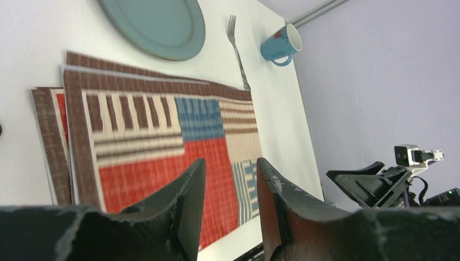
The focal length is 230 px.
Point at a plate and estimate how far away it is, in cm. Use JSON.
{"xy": [160, 24], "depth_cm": 44.2}
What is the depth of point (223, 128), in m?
0.511
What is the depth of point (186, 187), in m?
0.092
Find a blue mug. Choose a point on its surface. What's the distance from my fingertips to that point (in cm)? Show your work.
Where the fingertips would meet: at (230, 160), depth: about 14.9 cm
Blue mug: at (281, 45), depth: about 65.8 cm
Forward = object depth - fingertip depth = 65.8 - 14.9 = 50.9 cm
Right of the fingertips: about 13.7 cm
Down from the fingertips: about -25.9 cm
Total distance = sqrt(forward^2 + right^2 + down^2) = sqrt(50.9^2 + 13.7^2 + (-25.9)^2) = 58.7 cm
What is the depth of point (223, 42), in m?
0.585
